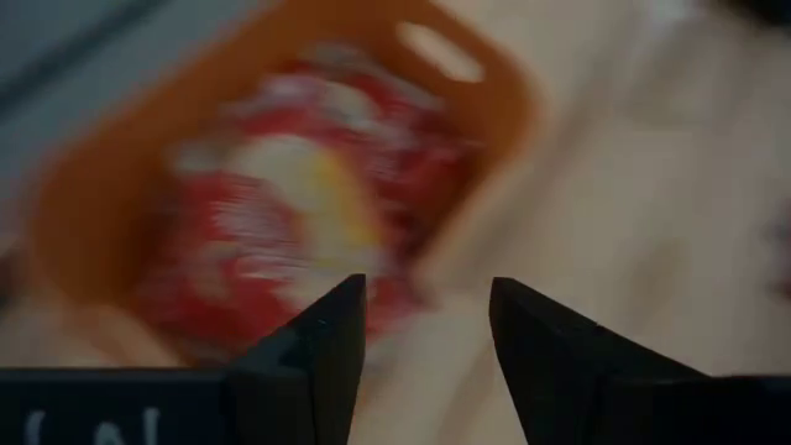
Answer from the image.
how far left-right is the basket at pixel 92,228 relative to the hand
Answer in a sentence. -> Relative to the jaws, the side-to-side position of the basket at pixel 92,228 is 17.7 centimeters left.
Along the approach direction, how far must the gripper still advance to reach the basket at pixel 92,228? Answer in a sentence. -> Along the gripper's pointing direction, the basket at pixel 92,228 lies ahead of the fingertips by 10.4 centimeters.
